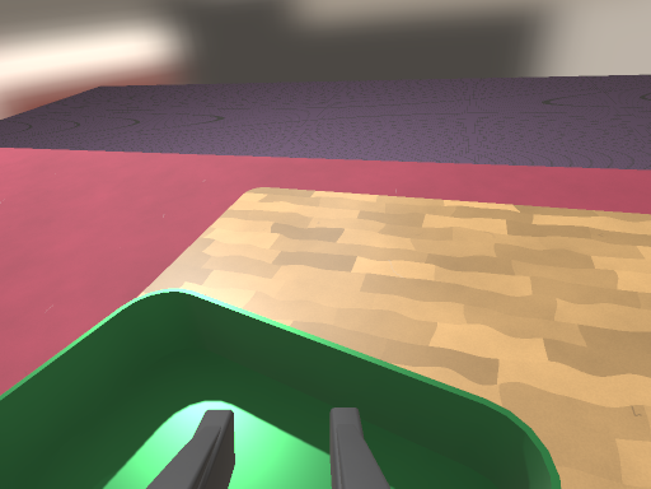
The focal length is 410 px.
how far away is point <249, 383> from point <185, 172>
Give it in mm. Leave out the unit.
265
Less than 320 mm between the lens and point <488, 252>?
Yep
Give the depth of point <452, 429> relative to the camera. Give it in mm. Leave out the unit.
126
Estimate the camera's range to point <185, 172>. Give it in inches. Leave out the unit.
14.9
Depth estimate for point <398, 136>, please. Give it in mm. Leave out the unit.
2837
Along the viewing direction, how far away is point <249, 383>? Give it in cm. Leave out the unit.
16.7
